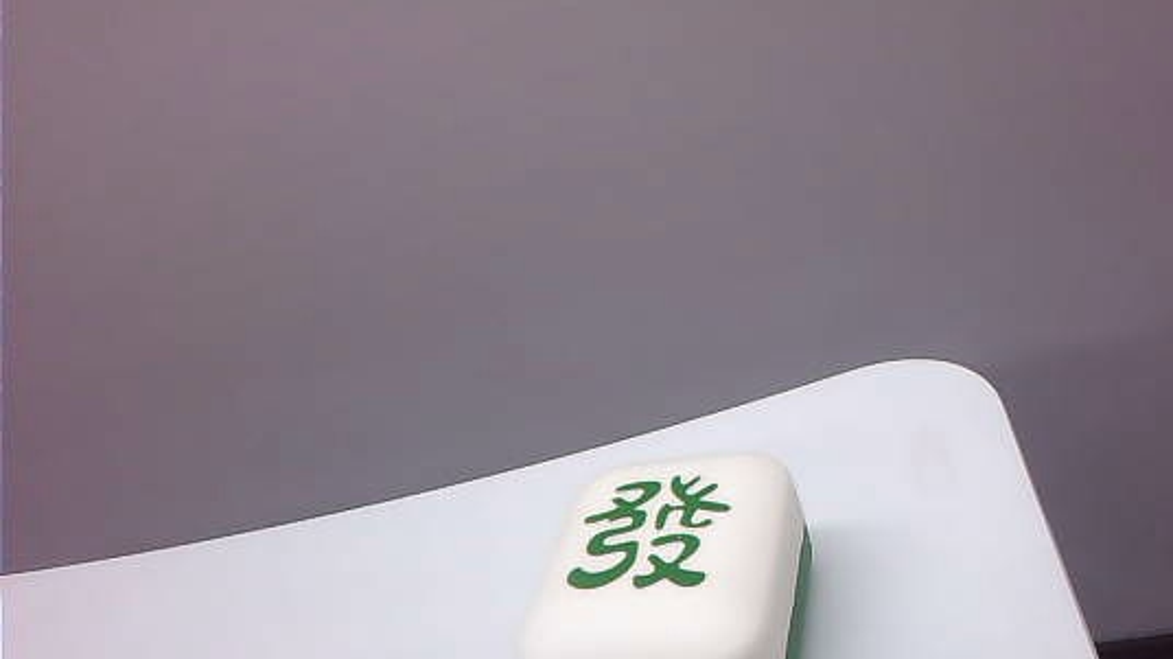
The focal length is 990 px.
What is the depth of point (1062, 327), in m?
0.838
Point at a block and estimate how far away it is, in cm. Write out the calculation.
Position in the image: (664, 625)
Edge pixels: (537, 599), (802, 599)
Span in the image = 802 - 537 = 265 px
Real span: about 8.8 cm
Depth = focal length * real span / span in the image = 990 * 8.8 / 265 = 32.9 cm
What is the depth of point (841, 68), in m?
0.703
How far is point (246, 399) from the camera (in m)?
0.901
